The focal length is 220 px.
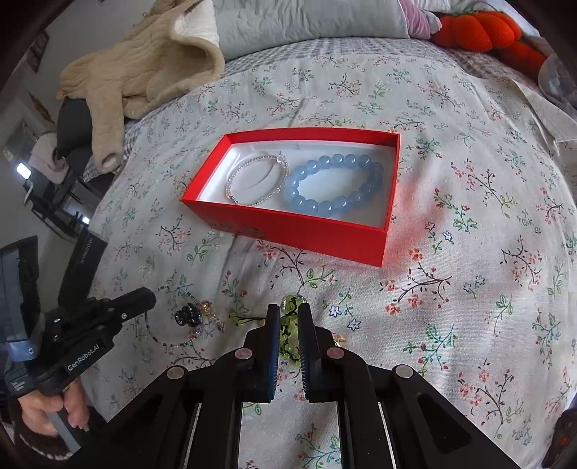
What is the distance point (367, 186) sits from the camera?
5.61 inches

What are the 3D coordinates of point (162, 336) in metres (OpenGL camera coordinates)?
(-0.135, -0.087, -0.198)

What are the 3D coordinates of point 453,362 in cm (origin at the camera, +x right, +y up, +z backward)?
(11.8, -7.8, -11.4)

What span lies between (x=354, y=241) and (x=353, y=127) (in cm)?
17.2

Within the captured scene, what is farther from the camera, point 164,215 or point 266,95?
point 266,95

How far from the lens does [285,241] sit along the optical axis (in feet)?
0.60

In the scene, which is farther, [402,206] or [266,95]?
[266,95]

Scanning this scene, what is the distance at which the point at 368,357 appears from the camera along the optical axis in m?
0.14

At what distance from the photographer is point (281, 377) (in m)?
0.15

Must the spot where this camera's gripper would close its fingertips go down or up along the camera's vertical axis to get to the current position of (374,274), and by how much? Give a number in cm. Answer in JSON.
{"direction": "up", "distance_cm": 2.1}

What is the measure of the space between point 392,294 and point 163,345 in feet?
0.73

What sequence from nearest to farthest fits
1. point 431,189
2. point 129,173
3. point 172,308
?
1. point 431,189
2. point 172,308
3. point 129,173

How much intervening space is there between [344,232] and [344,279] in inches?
1.81

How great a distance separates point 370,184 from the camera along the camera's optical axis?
144 mm

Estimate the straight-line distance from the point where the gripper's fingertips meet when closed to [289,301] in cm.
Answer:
4.0

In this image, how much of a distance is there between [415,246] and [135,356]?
1.016 ft

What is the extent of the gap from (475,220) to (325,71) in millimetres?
337

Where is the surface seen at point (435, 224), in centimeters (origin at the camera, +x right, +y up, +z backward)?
(12.0, 2.5, -15.5)

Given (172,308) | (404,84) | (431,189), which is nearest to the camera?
(431,189)

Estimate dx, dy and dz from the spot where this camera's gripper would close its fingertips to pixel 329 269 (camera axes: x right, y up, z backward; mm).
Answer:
(29, 25, -40)

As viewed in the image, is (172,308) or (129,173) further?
(129,173)

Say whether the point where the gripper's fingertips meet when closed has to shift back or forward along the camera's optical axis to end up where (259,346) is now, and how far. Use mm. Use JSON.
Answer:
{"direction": "back", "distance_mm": 44}

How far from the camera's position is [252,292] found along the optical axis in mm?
183

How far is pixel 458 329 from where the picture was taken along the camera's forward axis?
0.12 m

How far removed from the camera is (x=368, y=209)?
0.455 ft

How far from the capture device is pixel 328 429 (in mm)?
116

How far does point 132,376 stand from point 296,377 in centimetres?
20.3
